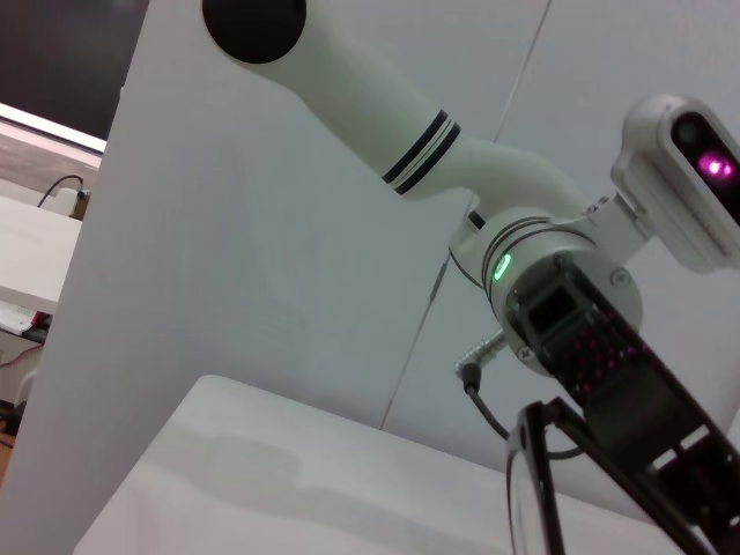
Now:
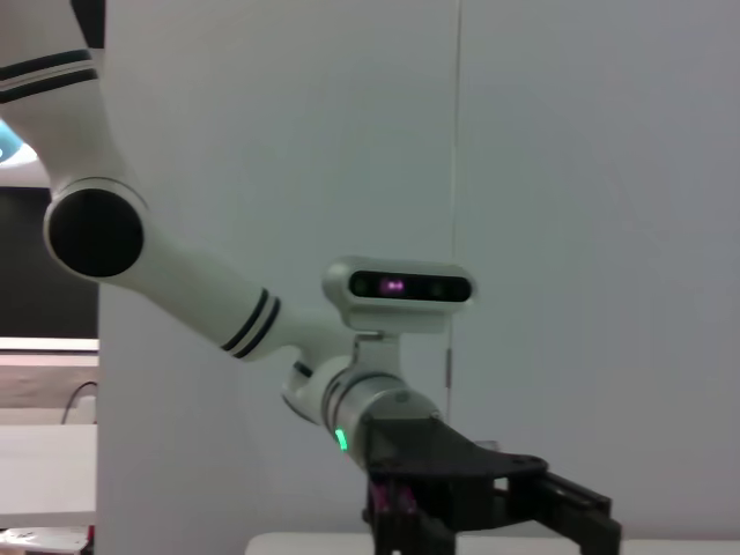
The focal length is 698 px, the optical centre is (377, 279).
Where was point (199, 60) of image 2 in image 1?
out of view
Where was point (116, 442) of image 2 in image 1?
[99, 246]
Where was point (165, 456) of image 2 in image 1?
[144, 275]
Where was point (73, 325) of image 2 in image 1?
[68, 113]
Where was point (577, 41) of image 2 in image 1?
[682, 0]
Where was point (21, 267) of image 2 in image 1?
[31, 37]
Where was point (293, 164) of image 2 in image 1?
[355, 29]
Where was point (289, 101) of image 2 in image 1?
out of view
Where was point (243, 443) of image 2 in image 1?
[222, 288]
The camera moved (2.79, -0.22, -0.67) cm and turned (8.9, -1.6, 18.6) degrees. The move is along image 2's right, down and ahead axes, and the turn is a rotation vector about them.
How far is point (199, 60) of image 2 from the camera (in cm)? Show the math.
Match in image 1: out of view, so can't triangulate
Depth by eye ~ 75.1 cm
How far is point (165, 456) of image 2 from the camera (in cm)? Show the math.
Match in image 1: (144, 275)
Lens distortion: small
Corrected for the turn = (144, 275) rotated by (-8.9, 1.6, -18.6) degrees = (189, 455)
Shift in x = 189 - 165 = 24 px
Pixels from centre = 189 - 377 = -188 px
Depth = (focal length * move right - pixels from centre * move ahead) / shift = (698 * 2.79 - (-188) * (-0.67)) / 24 = (1947.42 - 125.96) / 24 = 1821.46 / 24 = 75.9 cm
